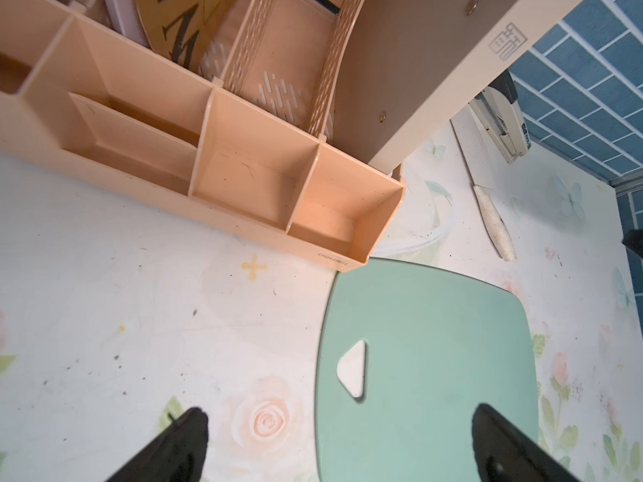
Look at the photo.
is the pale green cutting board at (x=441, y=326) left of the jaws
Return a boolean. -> false
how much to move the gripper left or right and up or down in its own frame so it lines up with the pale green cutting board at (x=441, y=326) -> right: 5.1 inches, down: 6.3 inches
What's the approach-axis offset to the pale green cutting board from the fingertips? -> 8.4 inches
